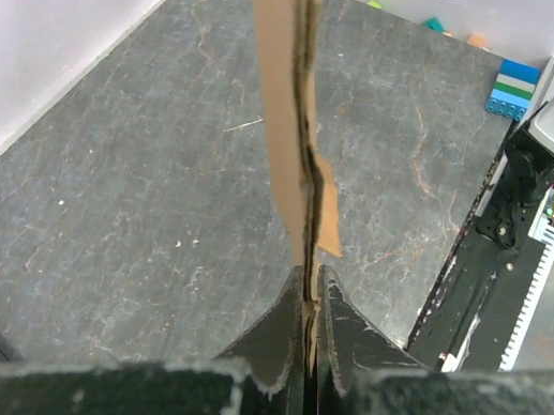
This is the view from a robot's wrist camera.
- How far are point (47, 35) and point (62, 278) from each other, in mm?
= 411
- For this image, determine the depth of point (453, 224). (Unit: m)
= 0.676
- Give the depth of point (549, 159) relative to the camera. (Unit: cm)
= 56.5
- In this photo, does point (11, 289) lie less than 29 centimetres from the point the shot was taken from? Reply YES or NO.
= NO
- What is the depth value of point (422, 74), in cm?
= 81.4
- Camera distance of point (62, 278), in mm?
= 685
